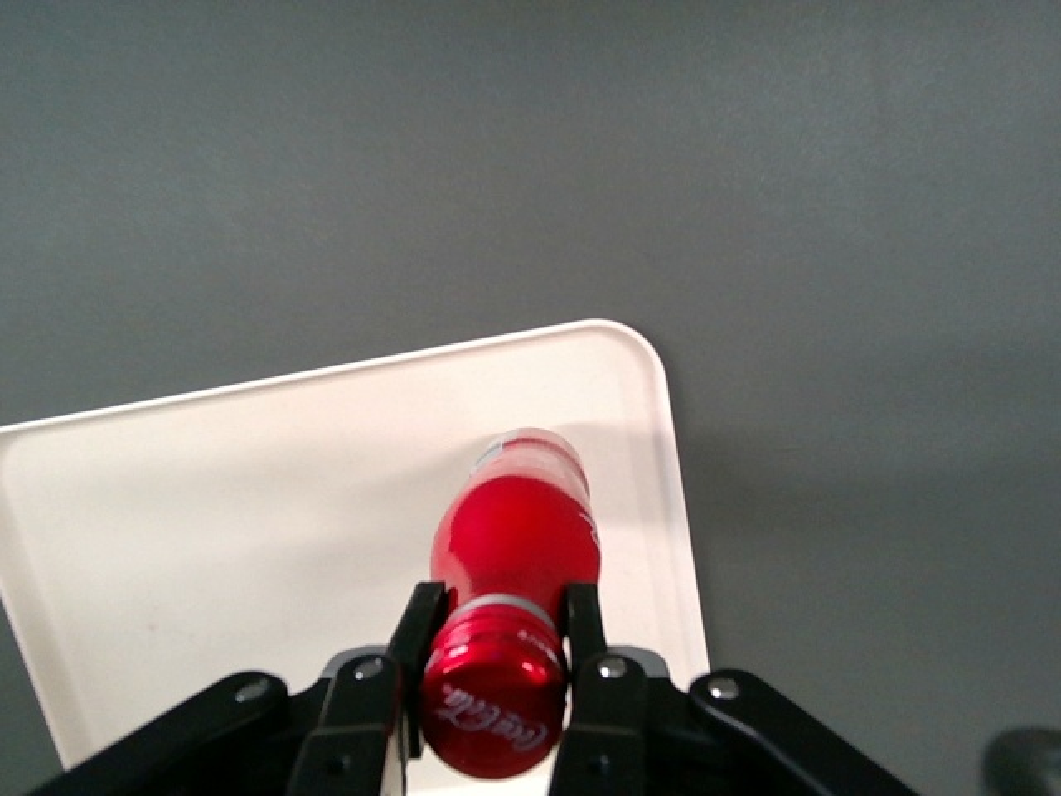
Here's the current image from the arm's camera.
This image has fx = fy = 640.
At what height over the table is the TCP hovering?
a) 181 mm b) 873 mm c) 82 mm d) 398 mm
a
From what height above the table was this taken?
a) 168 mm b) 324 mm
b
